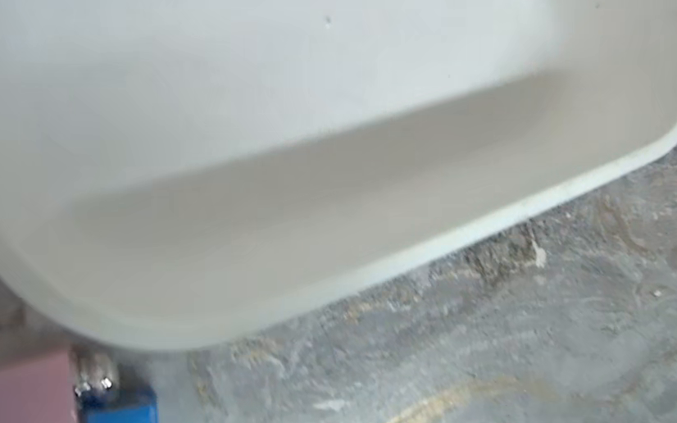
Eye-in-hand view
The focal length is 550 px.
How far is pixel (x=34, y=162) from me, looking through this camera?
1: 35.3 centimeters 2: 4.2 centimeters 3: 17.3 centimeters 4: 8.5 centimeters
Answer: 3: 17.3 centimeters
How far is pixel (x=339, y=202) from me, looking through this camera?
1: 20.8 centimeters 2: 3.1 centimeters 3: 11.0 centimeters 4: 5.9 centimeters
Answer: 1: 20.8 centimeters
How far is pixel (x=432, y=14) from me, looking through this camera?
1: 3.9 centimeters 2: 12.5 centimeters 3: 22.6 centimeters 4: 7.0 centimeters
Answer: 3: 22.6 centimeters
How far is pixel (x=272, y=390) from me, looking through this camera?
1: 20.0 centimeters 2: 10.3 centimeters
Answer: 1: 20.0 centimeters
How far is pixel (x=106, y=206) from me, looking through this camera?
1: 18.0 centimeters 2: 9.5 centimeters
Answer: 1: 18.0 centimeters
